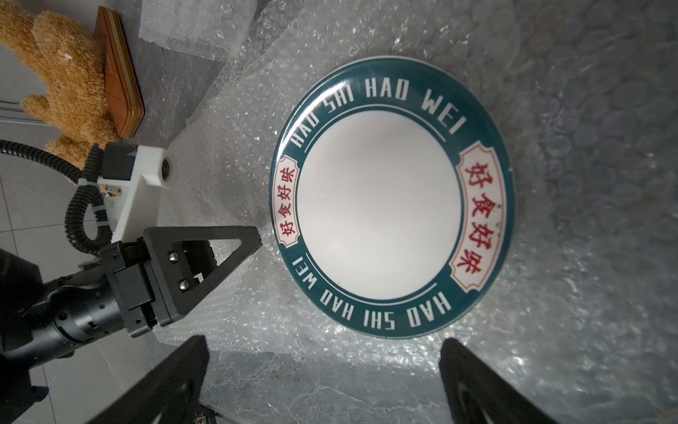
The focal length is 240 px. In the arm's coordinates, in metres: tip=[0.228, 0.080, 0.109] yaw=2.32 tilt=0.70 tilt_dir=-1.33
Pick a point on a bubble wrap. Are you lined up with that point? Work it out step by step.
Bubble wrap: at (568, 68)
Going straight down, the gripper lands at: (408, 272)
Error right in the image ≈ 0.069 m
Error up in the image ≈ 0.113 m
Image right, in the arm's axes = (cos(yaw), sin(yaw)) = (cos(2.32), sin(2.32)) = (-0.681, 0.732)
Image up, in the arm's axes = (-sin(yaw), cos(yaw)) = (-0.732, -0.681)
Move = error right × image right + error up × image up = 0.069 × (-0.681, 0.732) + 0.113 × (-0.732, -0.681) = (-0.130, -0.026) m
Goal = tip + move = (0.228, 0.080) + (-0.130, -0.026) = (0.098, 0.054) m
Distance to move = √((-0.130)² + (-0.026)²) = 0.133 m
Lined up (within 0.02 m)? 0.133 ≥ 0.02, so no
